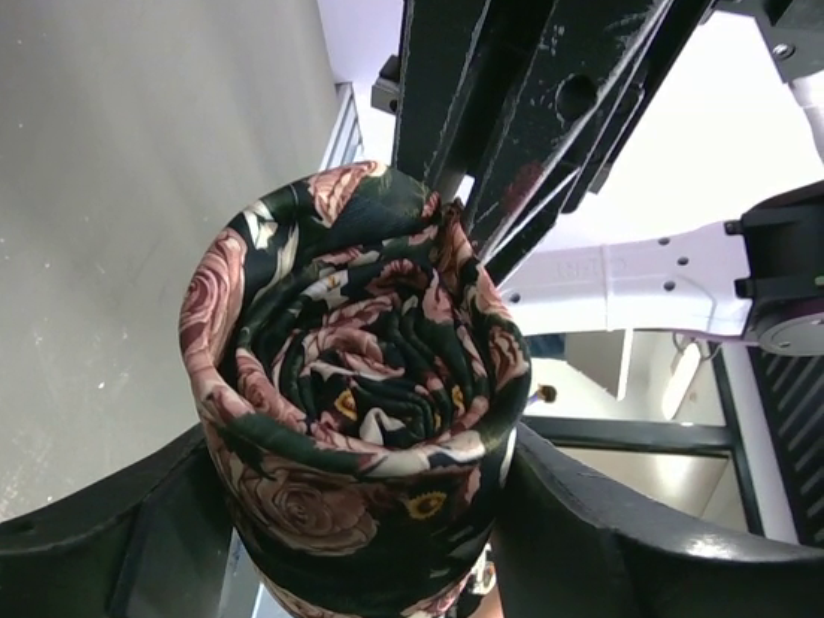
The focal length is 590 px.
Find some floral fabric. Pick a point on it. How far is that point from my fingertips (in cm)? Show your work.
Where the fingertips would meet: pixel (357, 418), depth: about 14.9 cm
Floral fabric: pixel (354, 350), depth: about 12.3 cm
Forward = object depth - fingertip depth = 12.3 - 14.9 = -2.6 cm
Right of the fingertips: about -0.1 cm
Down from the fingertips: about -1.8 cm
Total distance = sqrt(forward^2 + right^2 + down^2) = sqrt((-2.6)^2 + (-0.1)^2 + (-1.8)^2) = 3.2 cm
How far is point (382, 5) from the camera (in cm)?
59.3
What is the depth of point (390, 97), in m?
0.184
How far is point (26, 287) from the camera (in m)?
0.226
